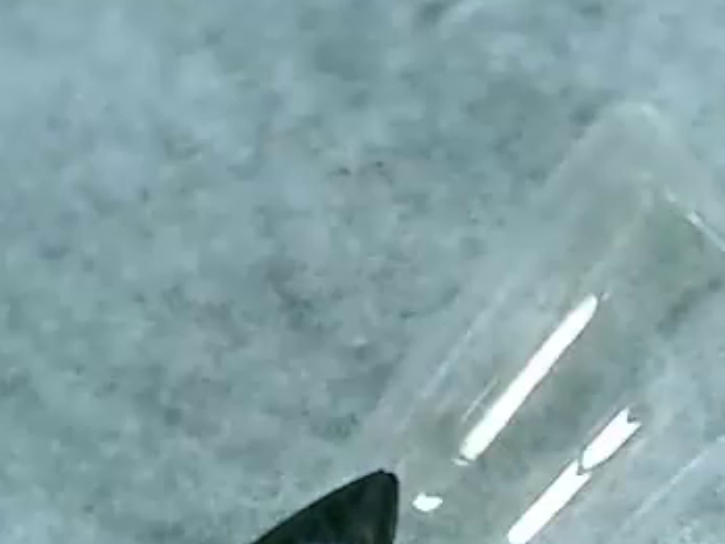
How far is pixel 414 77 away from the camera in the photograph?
13.3 cm

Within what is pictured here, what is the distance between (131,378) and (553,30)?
9.0 cm

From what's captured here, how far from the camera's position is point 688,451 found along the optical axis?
0.472ft

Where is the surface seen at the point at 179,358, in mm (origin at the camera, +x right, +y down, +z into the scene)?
(-30, 14, 159)

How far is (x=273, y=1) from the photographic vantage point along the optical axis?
0.134 m

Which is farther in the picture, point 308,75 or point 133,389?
point 133,389

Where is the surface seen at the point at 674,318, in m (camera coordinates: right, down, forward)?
(0.047, 0.007, 0.136)

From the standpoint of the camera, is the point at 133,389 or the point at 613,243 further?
the point at 133,389

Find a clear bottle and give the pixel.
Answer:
(607,370)

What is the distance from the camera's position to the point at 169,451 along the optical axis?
0.167 m

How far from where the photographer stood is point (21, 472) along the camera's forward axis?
0.177m

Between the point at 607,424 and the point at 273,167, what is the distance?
6.6 centimetres

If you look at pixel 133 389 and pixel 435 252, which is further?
pixel 133 389

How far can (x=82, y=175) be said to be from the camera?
0.495 ft

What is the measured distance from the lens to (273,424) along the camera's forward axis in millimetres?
160

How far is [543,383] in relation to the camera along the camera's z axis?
0.477 feet

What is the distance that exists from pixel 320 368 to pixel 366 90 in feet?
0.151

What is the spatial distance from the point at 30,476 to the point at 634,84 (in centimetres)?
12.6
